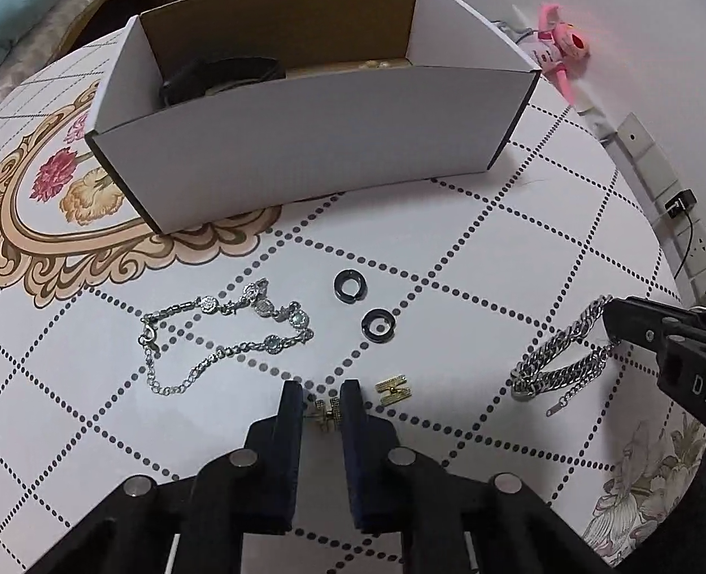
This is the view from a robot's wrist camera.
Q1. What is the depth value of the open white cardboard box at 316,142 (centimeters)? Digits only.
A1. 12.2

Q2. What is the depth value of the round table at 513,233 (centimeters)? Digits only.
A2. 16.3

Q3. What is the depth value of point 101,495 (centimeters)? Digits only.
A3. 10.0

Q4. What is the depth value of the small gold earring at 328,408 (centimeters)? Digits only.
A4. 12.6

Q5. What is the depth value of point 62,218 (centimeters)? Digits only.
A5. 14.8

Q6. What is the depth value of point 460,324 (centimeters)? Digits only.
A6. 14.3

